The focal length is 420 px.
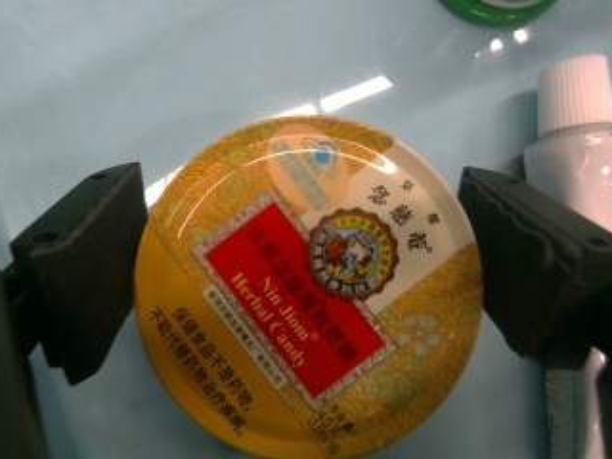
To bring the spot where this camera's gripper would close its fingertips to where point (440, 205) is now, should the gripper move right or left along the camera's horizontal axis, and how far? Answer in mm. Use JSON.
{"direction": "right", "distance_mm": 29}

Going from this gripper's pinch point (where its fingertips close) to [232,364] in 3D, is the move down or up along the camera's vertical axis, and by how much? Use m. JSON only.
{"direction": "down", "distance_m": 0.029}

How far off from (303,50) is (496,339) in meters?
0.090

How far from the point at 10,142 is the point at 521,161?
0.446 feet

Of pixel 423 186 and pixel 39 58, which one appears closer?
pixel 423 186

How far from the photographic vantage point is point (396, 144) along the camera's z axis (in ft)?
0.253

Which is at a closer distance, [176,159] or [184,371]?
[184,371]

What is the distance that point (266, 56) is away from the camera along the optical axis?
108 millimetres

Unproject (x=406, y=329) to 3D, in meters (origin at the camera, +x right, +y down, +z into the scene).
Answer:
(0.018, 0.018, 0.077)

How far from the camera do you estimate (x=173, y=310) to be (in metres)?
0.075

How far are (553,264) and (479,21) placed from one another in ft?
0.241

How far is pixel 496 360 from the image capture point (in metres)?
0.110

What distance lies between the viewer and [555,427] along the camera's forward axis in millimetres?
106

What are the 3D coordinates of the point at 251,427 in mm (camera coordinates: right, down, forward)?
(-10, 36, 75)

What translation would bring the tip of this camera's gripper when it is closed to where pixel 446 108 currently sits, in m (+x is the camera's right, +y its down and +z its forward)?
(0.041, -0.027, 0.004)

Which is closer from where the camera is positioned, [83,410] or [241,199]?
[241,199]

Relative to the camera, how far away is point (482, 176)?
3.63 inches

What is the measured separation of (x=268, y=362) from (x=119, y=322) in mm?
31

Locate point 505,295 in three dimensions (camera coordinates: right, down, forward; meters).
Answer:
(0.038, 0.013, 0.082)

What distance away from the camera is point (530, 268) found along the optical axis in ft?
0.245

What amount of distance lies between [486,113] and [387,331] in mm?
69

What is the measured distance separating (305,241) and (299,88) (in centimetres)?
5.1

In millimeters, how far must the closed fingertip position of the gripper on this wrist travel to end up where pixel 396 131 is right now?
35

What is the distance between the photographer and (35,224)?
0.067 meters

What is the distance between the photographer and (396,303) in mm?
77
